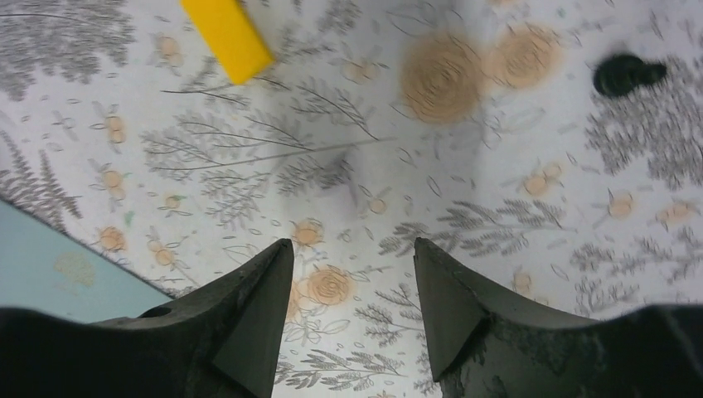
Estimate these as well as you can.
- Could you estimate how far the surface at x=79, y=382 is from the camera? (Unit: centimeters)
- 4cm
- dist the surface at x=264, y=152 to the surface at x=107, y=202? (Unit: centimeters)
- 12cm
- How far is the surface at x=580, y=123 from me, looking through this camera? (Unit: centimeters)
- 19cm
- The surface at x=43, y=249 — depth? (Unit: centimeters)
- 25cm
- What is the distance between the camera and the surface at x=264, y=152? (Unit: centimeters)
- 21cm
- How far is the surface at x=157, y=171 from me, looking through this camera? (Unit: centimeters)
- 23cm
